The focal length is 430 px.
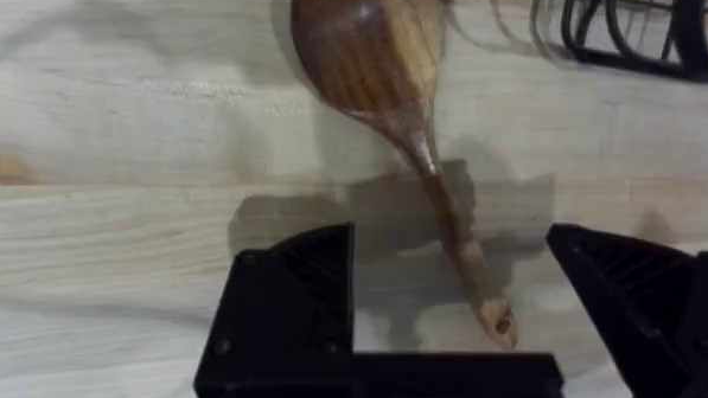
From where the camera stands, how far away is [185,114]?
0.191m

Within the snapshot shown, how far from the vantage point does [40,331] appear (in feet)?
0.652

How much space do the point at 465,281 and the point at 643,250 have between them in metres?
0.098

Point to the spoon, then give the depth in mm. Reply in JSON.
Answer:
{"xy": [397, 124], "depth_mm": 210}

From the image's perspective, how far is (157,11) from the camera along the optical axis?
178 millimetres

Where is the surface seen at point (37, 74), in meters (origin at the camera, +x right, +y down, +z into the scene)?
(-0.126, -0.050, 0.173)

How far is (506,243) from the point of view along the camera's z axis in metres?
0.257

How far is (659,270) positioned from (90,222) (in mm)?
237

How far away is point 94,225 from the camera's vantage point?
0.634 ft

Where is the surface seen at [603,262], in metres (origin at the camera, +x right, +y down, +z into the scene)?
(0.099, 0.025, 0.172)

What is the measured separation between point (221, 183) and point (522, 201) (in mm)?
169

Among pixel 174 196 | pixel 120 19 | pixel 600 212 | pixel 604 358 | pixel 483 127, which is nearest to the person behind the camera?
pixel 120 19

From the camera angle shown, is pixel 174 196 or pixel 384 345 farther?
pixel 384 345

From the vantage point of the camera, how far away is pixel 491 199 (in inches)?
9.70

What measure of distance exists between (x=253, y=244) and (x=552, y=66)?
18.5 cm

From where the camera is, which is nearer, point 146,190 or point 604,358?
point 146,190

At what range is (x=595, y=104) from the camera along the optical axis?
249 mm

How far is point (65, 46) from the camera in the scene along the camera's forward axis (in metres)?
0.173
